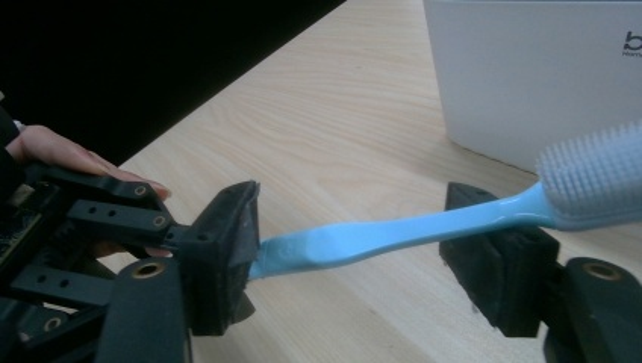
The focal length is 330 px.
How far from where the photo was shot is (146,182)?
160 millimetres

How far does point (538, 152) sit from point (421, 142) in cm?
8.7

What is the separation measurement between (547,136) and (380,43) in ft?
0.915

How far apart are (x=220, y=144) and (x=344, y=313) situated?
0.838 feet

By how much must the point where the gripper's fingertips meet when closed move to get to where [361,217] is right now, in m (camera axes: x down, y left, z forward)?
(0.019, -0.020, 0.119)

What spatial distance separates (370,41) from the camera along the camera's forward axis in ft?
1.381

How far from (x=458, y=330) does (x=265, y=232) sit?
0.148 metres

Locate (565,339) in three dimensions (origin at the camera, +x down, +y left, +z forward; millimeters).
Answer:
(30, -47, 63)

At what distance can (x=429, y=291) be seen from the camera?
0.180 meters

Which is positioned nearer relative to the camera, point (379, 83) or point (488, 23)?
point (488, 23)

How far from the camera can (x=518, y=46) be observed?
0.155 m

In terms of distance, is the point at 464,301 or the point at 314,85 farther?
the point at 314,85

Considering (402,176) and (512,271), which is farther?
(402,176)

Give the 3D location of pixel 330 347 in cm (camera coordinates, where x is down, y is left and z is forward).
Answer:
(9.0, -0.6, 17.8)

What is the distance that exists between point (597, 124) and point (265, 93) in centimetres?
35.1

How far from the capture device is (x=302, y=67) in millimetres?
442

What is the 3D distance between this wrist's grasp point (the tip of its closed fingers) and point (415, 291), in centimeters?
9.9

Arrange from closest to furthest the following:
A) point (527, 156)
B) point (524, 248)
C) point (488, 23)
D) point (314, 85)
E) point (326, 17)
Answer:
point (524, 248) < point (488, 23) < point (527, 156) < point (314, 85) < point (326, 17)

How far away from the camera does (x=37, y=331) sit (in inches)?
4.46

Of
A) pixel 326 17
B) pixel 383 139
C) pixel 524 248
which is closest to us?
pixel 524 248

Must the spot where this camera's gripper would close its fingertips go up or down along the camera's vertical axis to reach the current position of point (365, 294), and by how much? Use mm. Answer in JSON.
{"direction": "down", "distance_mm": 59}

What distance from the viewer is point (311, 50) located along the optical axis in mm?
469

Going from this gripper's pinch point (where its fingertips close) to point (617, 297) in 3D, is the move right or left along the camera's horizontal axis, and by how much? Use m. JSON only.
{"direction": "right", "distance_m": 0.043}

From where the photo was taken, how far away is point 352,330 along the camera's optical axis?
0.180m

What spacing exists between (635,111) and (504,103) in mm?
57

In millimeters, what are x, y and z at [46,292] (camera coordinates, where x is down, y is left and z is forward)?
(41, 102, 121)

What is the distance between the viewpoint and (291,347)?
0.610ft
